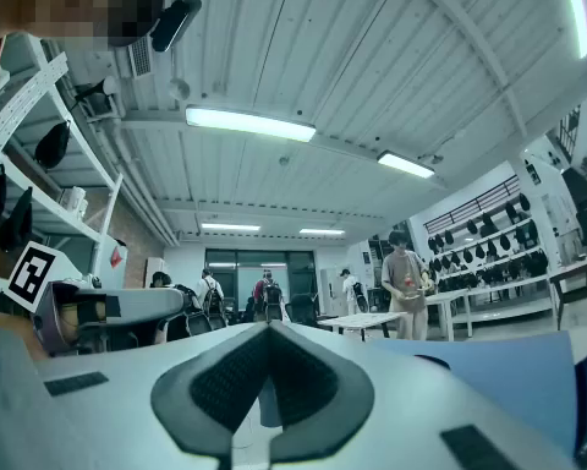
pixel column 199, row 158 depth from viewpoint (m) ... 2.34
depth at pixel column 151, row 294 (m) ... 0.14
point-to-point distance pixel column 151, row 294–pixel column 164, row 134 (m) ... 2.59
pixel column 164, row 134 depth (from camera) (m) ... 1.80
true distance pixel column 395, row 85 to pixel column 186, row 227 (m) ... 5.06
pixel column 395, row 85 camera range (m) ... 1.58
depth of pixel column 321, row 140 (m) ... 2.20
